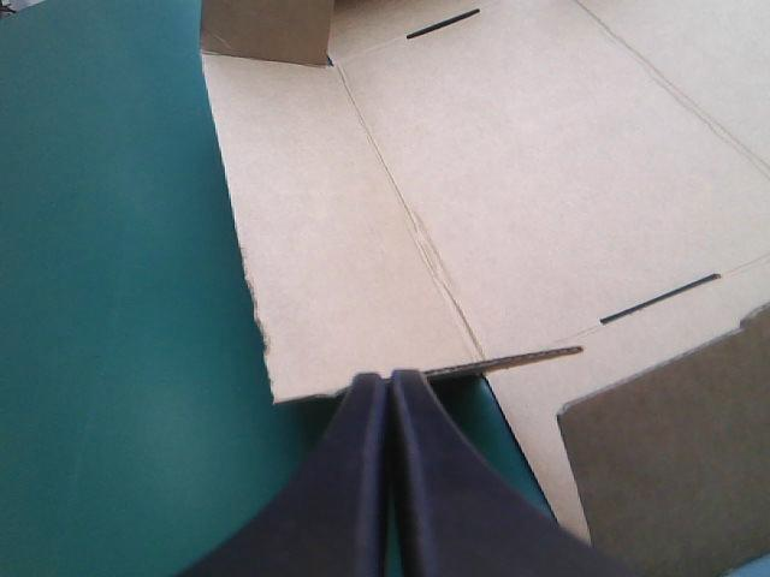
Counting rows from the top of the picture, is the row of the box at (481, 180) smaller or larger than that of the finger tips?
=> smaller
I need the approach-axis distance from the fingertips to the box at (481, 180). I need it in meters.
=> 0.241 m
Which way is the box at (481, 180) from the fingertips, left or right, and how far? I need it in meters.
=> right: 0.060 m
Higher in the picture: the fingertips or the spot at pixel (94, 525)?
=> the fingertips
